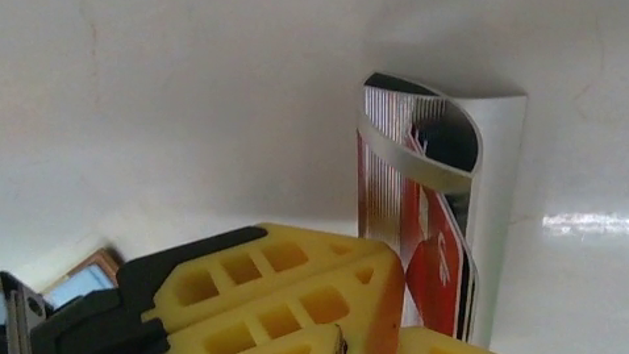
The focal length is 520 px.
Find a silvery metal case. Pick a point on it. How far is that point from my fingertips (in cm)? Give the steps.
Where the fingertips would meet: pixel (370, 349), depth ~ 9.4 cm
Silvery metal case: pixel (446, 233), depth ~ 11.2 cm
Ahead = object depth - fingertip depth = 11.2 - 9.4 = 1.8 cm
Right of the fingertips ~ 1.7 cm
Down from the fingertips ~ -1.9 cm
Distance = sqrt(ahead**2 + right**2 + down**2) = sqrt(1.8**2 + 1.7**2 + (-1.9)**2) = 3.1 cm
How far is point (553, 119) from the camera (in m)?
0.13
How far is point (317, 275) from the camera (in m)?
0.13
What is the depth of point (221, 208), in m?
0.21
